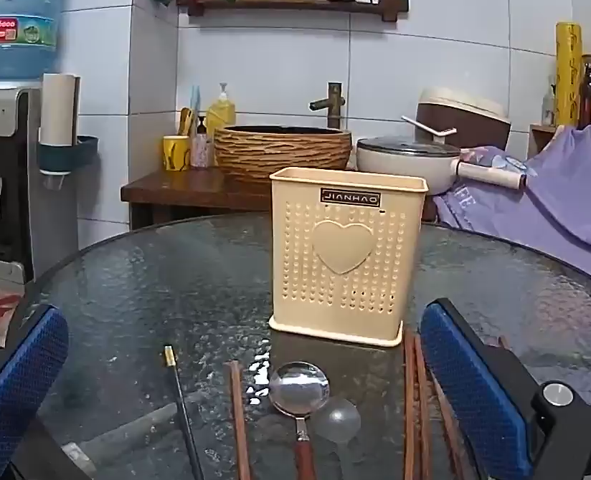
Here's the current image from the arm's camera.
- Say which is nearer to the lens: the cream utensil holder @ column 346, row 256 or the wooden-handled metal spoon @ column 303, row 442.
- Going with the wooden-handled metal spoon.
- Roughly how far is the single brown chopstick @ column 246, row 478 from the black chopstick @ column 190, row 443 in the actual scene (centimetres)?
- Around 5.1 centimetres.
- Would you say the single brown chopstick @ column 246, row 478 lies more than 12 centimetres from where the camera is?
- Yep.
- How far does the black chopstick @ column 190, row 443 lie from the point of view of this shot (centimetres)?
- It's 27.2 centimetres away.
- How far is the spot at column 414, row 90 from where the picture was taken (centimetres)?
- It's about 139.0 centimetres away.
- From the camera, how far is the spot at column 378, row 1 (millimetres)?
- Its depth is about 1248 millimetres.
